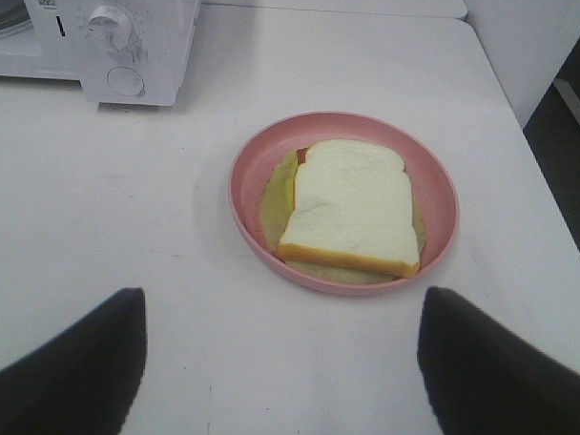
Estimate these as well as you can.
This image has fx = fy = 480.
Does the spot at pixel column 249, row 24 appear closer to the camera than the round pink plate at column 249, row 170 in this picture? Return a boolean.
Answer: False
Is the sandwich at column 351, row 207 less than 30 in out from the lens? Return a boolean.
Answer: True
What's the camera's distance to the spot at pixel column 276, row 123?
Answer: The depth is 48.0 cm.
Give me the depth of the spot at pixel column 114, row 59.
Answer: Approximately 46.1 cm.
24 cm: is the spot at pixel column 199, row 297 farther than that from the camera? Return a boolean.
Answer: True
